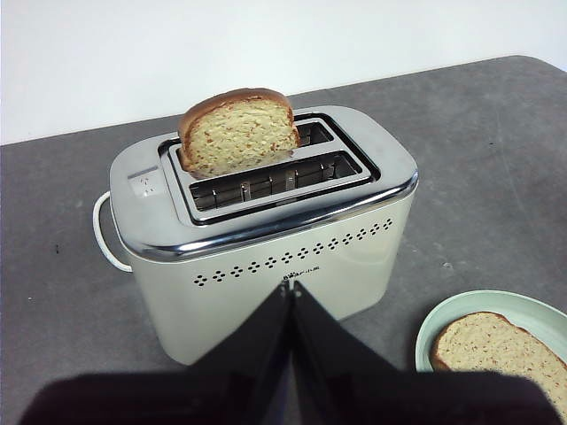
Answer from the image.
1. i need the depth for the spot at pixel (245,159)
360 millimeters
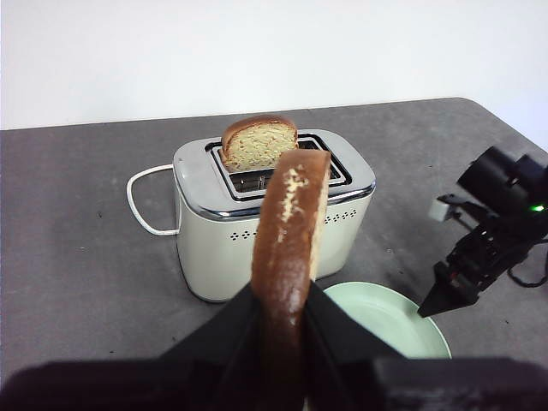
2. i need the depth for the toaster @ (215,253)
453 millimeters
